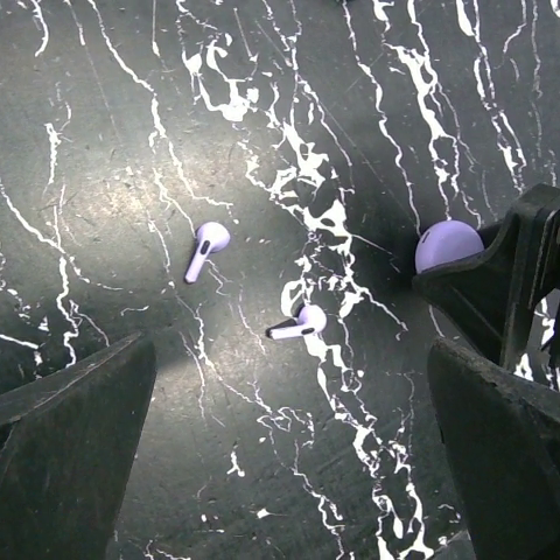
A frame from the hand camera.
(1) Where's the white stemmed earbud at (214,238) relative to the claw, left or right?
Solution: left
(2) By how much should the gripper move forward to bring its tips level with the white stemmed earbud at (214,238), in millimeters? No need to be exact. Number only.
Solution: 83
